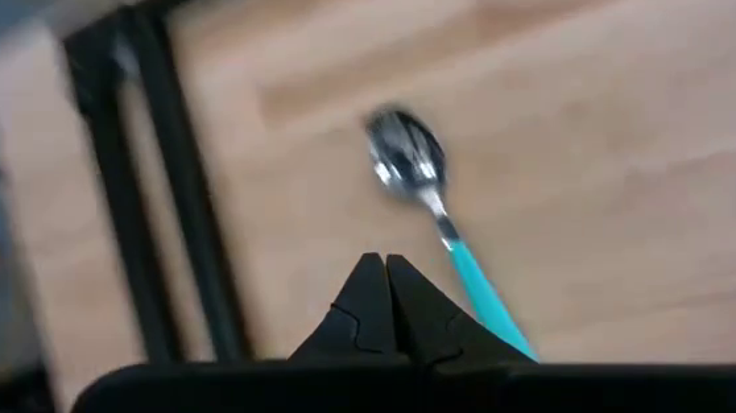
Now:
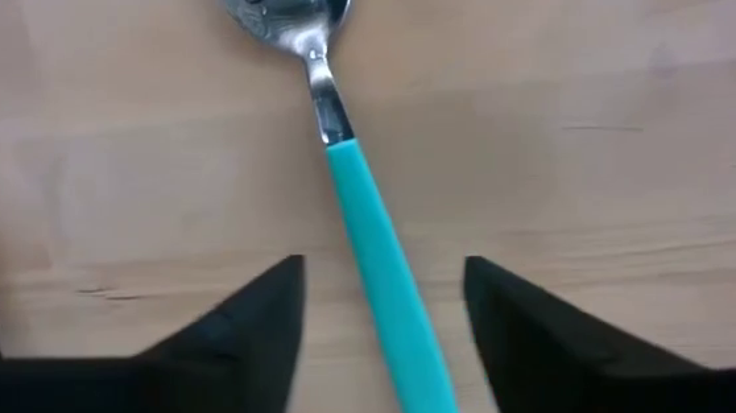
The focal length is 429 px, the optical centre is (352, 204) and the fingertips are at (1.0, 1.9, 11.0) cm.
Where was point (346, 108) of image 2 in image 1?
[456, 228]
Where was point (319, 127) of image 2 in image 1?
[442, 238]
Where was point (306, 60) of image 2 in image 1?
[431, 205]
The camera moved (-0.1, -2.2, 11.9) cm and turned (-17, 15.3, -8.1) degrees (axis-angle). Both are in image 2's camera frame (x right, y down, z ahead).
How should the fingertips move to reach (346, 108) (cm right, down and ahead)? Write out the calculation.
Same point in image 1: (456, 228)
Lens distortion: small
Without the rotation = (456, 228) rotated by (17, -15.3, 8.1) degrees = (345, 106)
Disparity in y = 106 - 108 = -2 px, too small to triangulate
Depth ≈ 13.4 cm
Right of the camera = (x - centre x) × depth / focal length = (346 - 352) × 13.4 / 429 = -0.2 cm
Down from the camera = (y - centre y) × depth / focal length = (108 - 204) × 13.4 / 429 = -3.0 cm
Offset = (right, down, depth) - fingertips = (-0.2, -3.0, 13.4) - (1.0, 1.9, 11.0) = (-1.2, -4.9, 2.4) cm
Between the fingers? no
